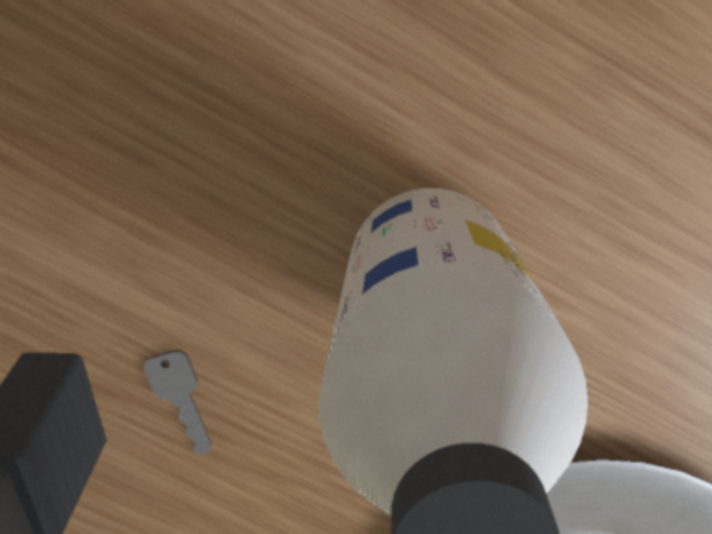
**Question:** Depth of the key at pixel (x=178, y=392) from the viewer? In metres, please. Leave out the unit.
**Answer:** 0.323

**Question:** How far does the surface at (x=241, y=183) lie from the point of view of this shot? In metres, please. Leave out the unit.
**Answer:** 0.300

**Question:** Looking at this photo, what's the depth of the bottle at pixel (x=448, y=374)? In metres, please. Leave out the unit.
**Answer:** 0.155

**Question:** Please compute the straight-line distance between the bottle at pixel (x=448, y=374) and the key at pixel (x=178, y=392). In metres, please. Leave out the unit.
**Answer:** 0.195

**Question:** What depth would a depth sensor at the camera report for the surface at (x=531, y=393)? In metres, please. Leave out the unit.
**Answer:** 0.157

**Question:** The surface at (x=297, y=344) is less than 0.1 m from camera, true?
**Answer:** No.

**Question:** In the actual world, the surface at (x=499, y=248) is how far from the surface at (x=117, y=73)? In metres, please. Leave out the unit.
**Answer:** 0.165

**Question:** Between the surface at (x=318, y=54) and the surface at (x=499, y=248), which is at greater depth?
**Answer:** surface at (x=318, y=54)

